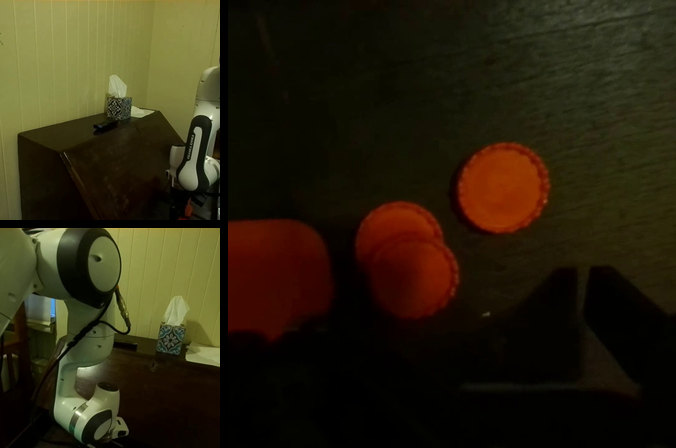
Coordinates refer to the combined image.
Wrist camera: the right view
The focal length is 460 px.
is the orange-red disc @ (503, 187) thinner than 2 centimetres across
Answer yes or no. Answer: No
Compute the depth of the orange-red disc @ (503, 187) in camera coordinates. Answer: 15.6 centimetres
